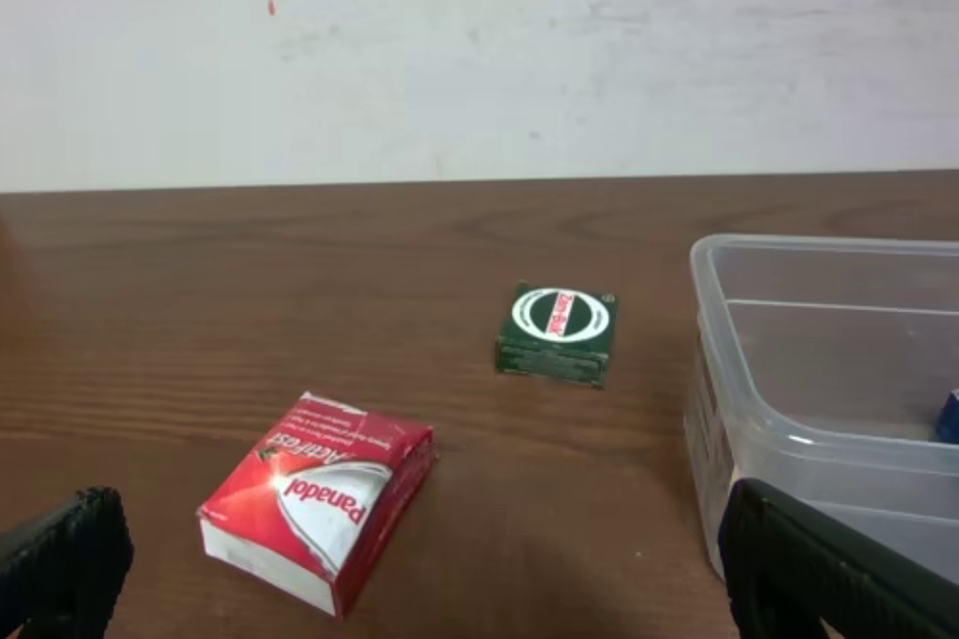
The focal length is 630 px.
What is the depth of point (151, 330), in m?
0.440
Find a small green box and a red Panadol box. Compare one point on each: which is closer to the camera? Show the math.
Small green box: pixel (555, 333), depth ≈ 35.5 cm
Red Panadol box: pixel (299, 516), depth ≈ 25.2 cm
Depths: 25.2 < 35.5
Closer to the camera: red Panadol box
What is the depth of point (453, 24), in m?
0.537
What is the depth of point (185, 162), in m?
0.643
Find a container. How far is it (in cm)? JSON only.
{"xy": [855, 324], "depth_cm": 30.3}
